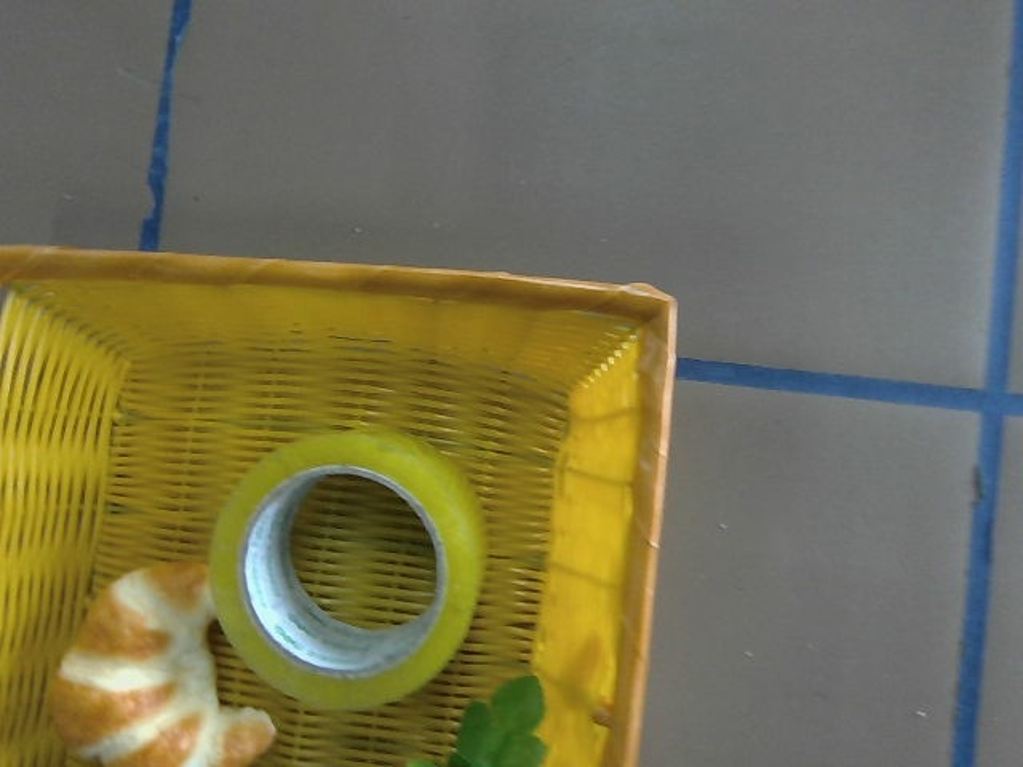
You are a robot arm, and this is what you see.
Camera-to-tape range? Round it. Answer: 29 centimetres, roughly.
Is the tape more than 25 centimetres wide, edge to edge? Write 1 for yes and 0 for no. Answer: 0
